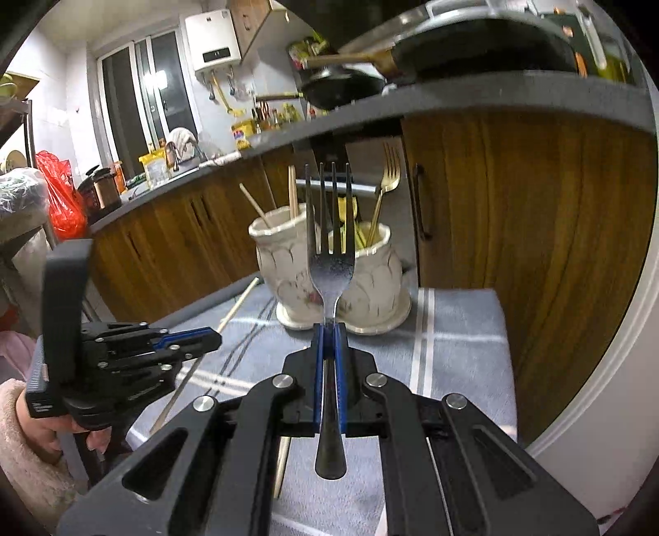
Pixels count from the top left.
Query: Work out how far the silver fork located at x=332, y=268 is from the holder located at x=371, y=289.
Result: 0.133 m
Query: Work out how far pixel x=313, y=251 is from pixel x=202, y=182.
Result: 1.290 m
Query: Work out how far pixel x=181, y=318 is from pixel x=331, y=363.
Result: 1.541 m
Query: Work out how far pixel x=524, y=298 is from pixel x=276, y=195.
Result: 1.305 m
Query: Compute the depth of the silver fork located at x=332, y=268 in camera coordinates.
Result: 0.132 m
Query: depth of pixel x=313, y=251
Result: 0.134 m
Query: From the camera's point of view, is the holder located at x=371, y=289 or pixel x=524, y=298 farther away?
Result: Pixel x=524, y=298
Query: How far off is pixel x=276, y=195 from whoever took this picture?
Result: 1.373 m
